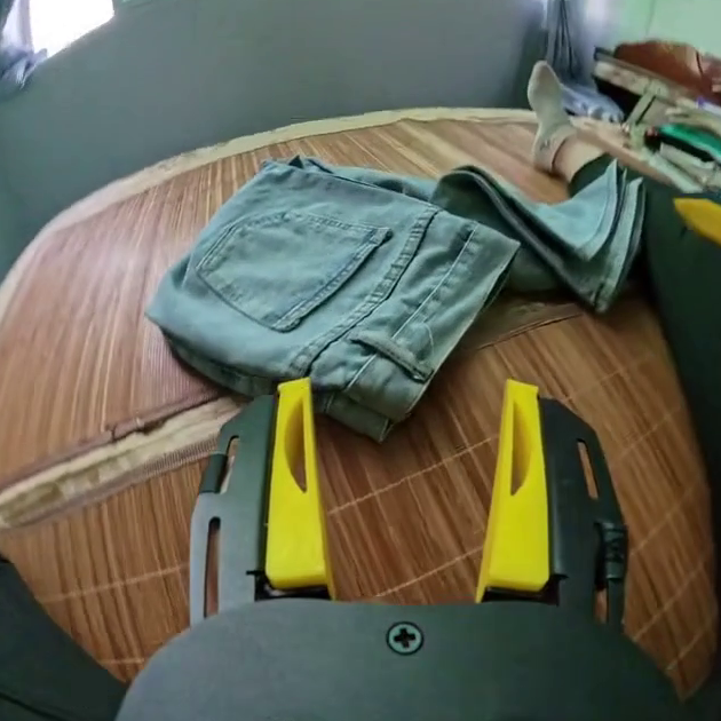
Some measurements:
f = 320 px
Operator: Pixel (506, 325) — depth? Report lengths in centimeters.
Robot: I'd say 30.1 cm.
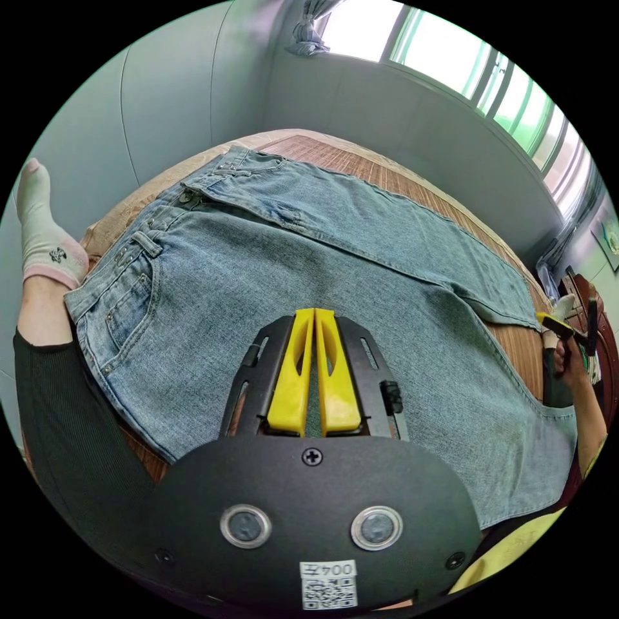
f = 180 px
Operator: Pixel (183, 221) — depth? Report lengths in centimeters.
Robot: I'd say 17.9 cm.
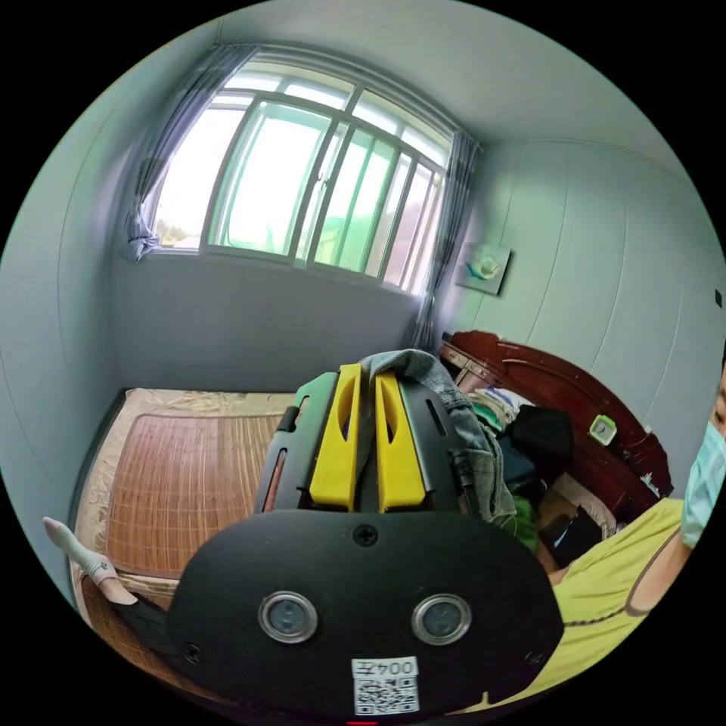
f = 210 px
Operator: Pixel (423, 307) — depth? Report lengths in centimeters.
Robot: I'd say 230.3 cm.
